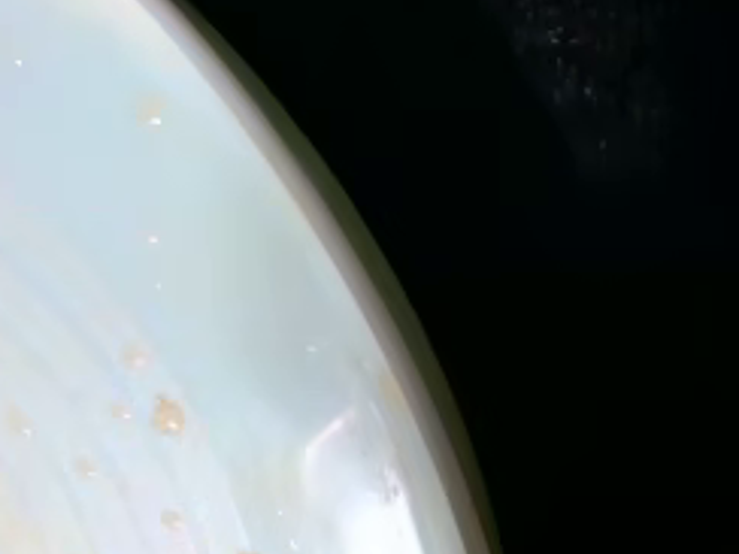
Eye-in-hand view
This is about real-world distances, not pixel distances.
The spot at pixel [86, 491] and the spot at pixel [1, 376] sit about 1.6 centimeters from each other.
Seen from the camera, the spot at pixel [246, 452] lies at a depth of 10.3 centimeters.
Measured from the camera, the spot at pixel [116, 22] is 10.0 centimeters away.
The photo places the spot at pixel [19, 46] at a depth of 10.5 centimeters.
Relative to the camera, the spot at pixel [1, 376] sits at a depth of 11.5 centimeters.
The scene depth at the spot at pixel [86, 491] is 11.3 centimeters.
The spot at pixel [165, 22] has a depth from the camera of 9.8 centimeters.
